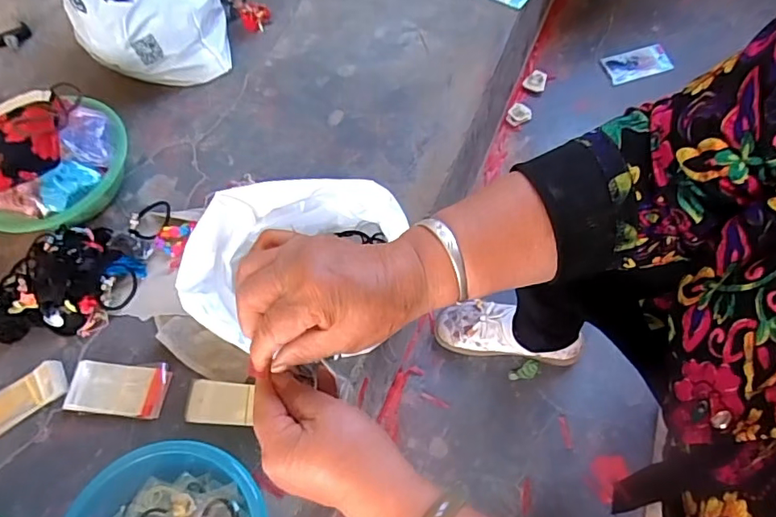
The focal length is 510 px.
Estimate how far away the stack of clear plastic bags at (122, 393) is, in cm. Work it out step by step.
Endpoints: (69, 385), (166, 393)
Physical size ≈ 12.8 cm
Size in pixels = sqrt((166 - 69)^2 + (393 - 385)^2) = 97 px
Depth = focal length * physical size / size in pixels = 510 * 12.8 / 97 = 67.3 cm
